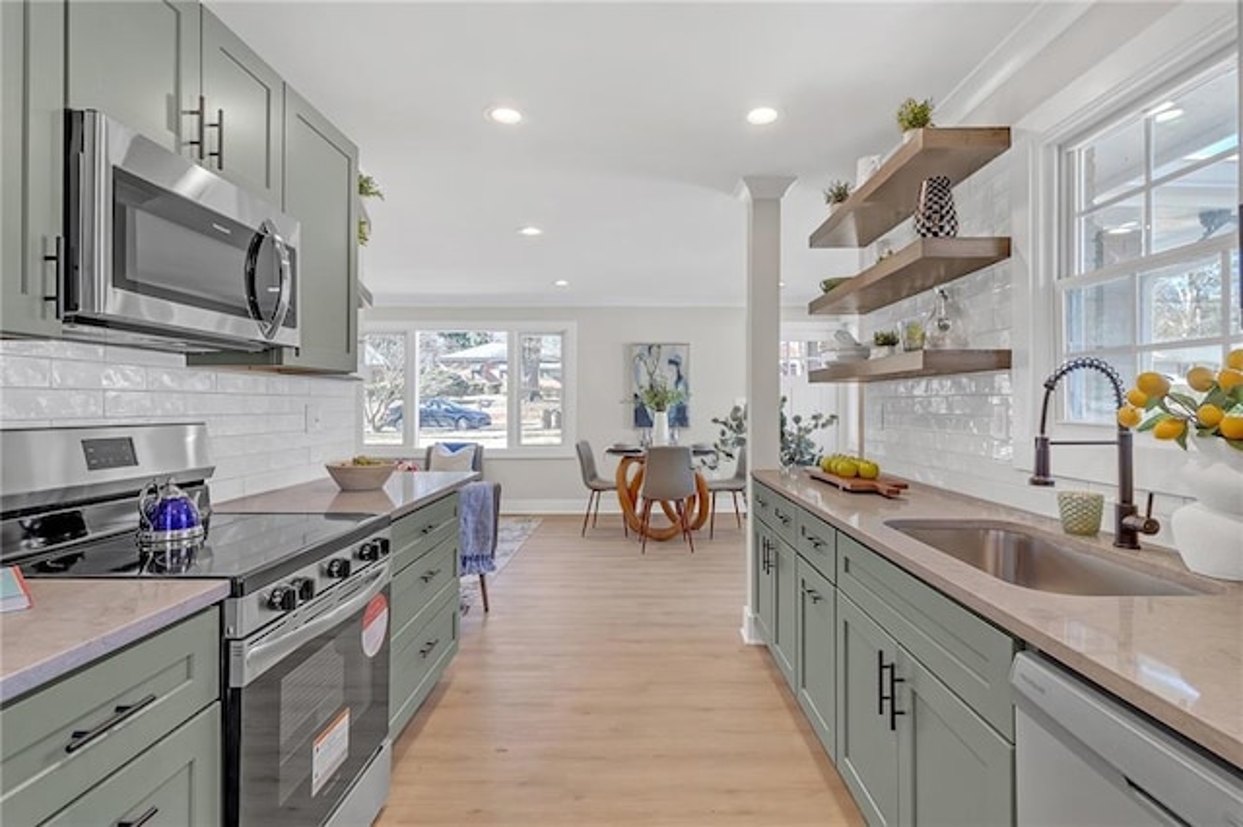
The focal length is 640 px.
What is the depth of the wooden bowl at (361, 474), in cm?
250.8
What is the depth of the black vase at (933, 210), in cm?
229.1
